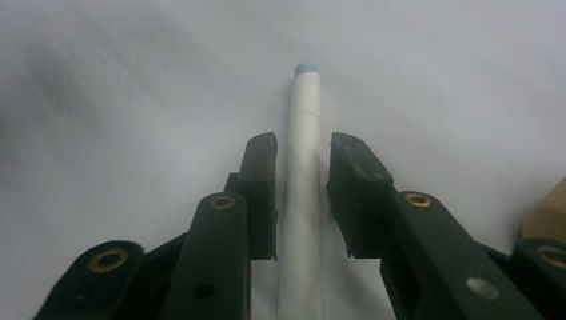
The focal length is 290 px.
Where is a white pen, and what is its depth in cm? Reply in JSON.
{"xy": [306, 99], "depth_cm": 11.4}
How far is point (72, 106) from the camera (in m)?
0.13
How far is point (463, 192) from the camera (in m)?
0.11
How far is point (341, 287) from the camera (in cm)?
9.1
